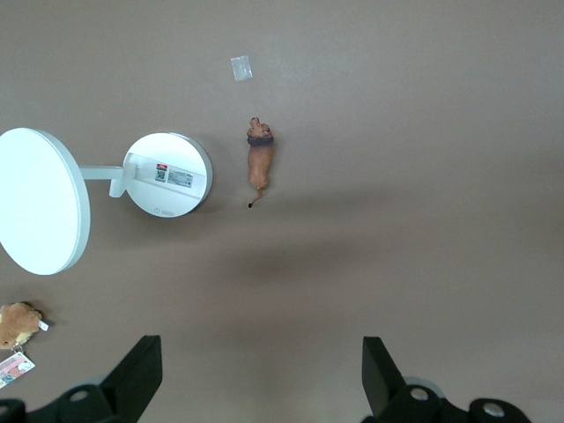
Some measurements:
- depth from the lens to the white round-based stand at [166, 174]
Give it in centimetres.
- About 47.3 cm.
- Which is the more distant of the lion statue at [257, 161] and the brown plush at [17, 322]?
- The brown plush.
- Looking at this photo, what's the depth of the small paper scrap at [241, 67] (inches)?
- About 18.4 in.
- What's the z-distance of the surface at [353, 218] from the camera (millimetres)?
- About 519 mm.
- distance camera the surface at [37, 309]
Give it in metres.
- About 0.557 m.
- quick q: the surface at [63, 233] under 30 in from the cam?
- Yes.
